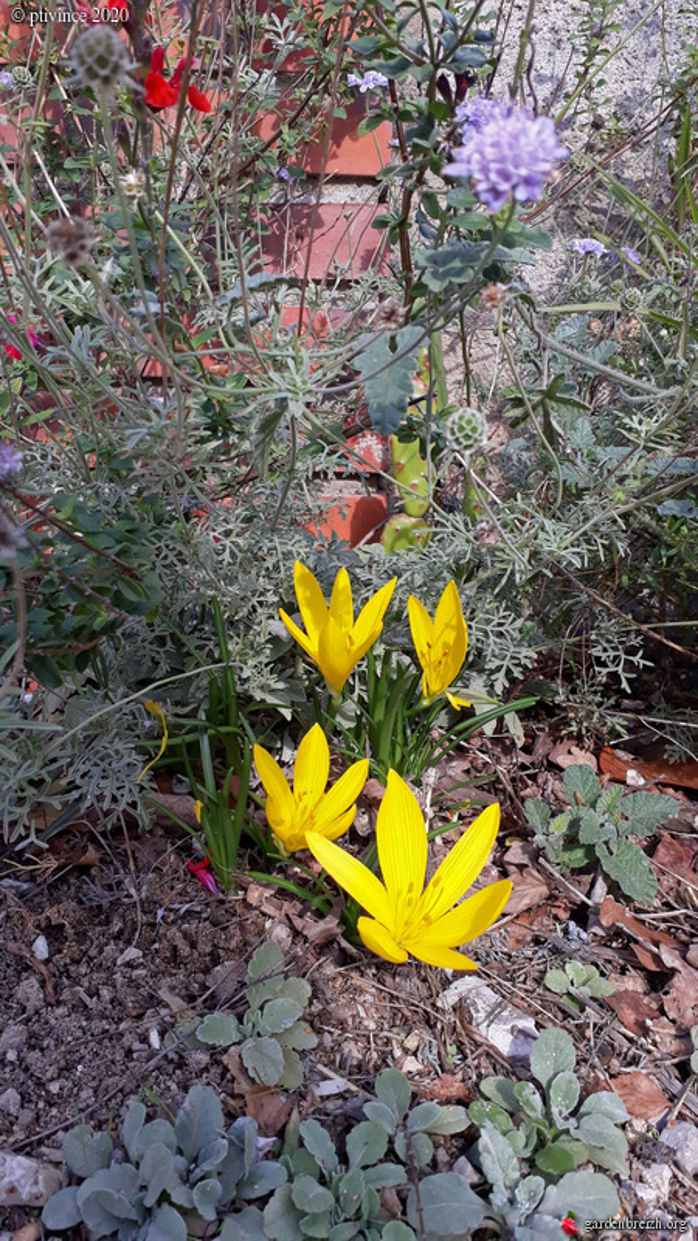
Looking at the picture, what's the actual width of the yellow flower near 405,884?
about 75 mm
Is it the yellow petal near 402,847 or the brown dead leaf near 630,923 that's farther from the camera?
the brown dead leaf
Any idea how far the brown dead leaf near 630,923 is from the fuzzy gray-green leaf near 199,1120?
about 203 mm
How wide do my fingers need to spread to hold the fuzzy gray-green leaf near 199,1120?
about 16 mm
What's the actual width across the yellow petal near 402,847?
about 16 mm
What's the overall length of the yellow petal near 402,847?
about 57 mm
